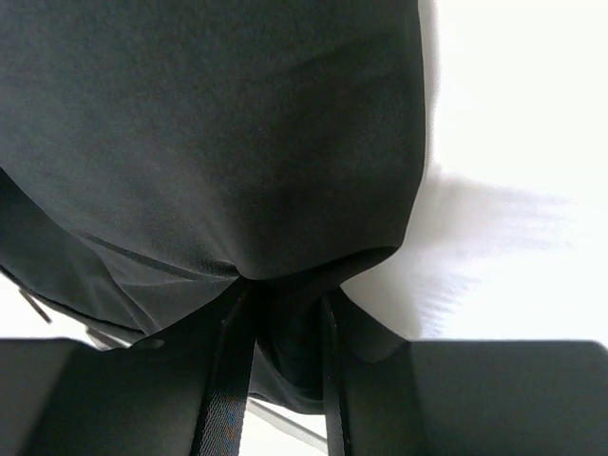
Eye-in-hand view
Input: What distance is the spot at pixel column 294, row 25 from the camera at? (in mm) Return JSON.
Output: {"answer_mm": 79}
Input: Work out which of the spot at pixel column 503, row 307 and the spot at pixel column 577, row 66 is closer to the camera. Return JSON.
Output: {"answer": "spot at pixel column 577, row 66"}
Input: How far away does the spot at pixel column 363, row 318 sit from the point where this was shot? (in mm) Return JSON.
Output: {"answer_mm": 93}
Input: For this image, determine the depth of the spot at pixel column 57, row 28. (in mm) Return JSON.
Output: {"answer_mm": 109}
Input: Is the spot at pixel column 413, row 88 in front of the spot at pixel column 337, row 239, as seen from the camera? Return JSON.
Output: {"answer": true}
